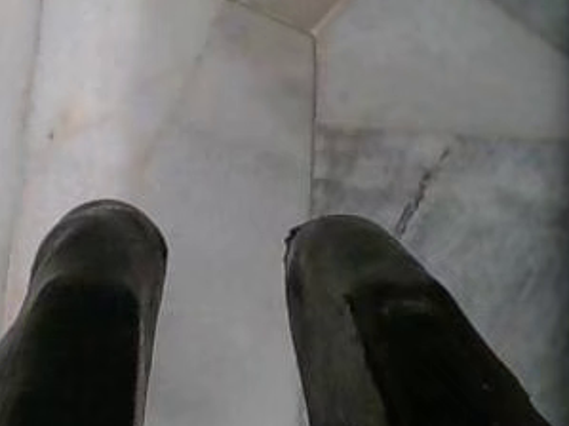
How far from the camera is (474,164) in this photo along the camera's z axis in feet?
2.260

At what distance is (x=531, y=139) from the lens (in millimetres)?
698

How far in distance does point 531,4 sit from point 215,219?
333 mm

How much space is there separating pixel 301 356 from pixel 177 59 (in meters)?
0.573

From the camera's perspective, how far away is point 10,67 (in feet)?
2.028

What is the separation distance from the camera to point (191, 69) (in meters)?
0.645

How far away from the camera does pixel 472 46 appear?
690 mm

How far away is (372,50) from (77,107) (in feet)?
0.842

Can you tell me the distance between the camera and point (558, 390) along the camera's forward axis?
70.1 cm

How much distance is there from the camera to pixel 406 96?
0.679 meters

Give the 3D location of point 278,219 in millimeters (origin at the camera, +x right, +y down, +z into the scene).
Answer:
(-8, 6, 657)

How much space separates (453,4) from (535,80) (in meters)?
0.097

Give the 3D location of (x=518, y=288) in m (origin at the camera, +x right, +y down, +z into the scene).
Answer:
(0.196, 0.064, 0.695)

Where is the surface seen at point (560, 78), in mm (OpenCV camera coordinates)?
(235, -116, 704)

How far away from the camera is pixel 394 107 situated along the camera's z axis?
677mm

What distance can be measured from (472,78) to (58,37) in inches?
14.07

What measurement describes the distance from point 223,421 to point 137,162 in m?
0.229

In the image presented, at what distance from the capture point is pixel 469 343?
0.072 meters
